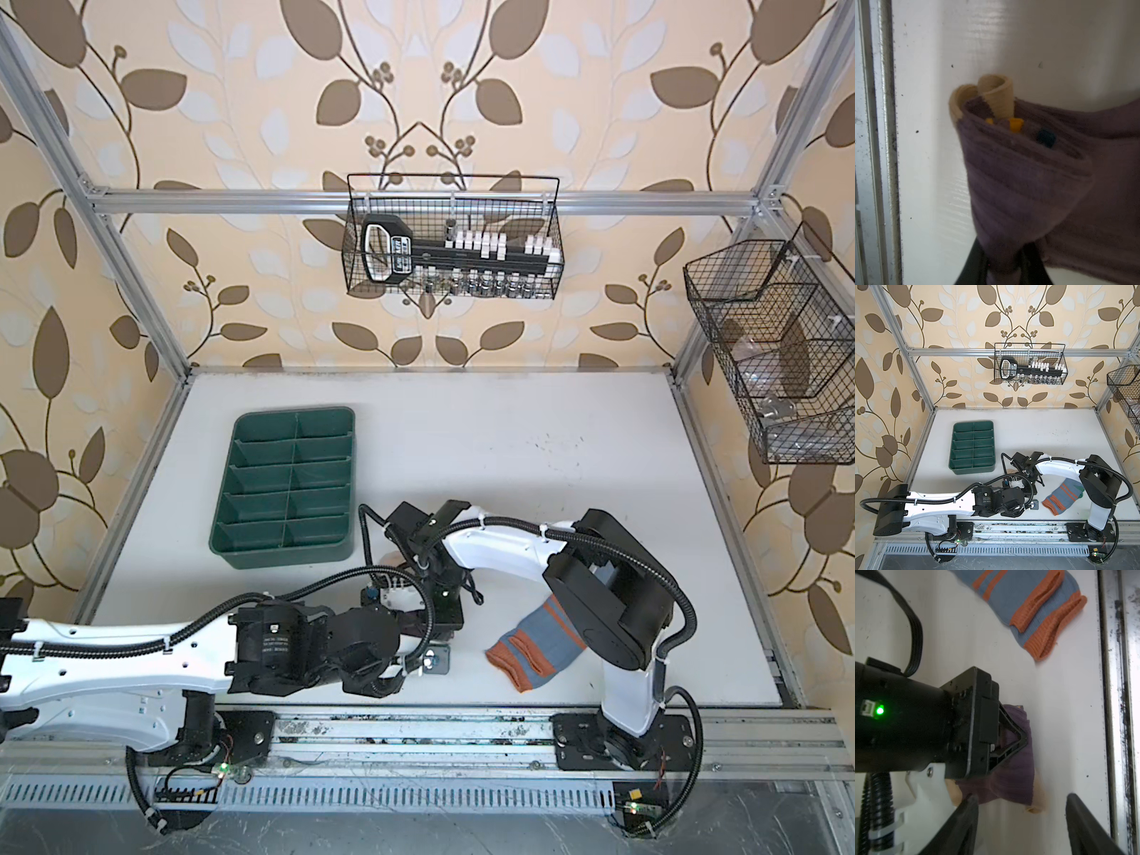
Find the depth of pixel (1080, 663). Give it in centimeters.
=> 17.2 cm
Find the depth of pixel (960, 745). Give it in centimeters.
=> 9.7 cm
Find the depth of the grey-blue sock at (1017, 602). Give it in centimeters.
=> 20.7 cm
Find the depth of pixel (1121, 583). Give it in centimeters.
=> 15.1 cm
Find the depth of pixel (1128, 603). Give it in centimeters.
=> 14.7 cm
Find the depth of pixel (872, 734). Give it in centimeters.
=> 8.7 cm
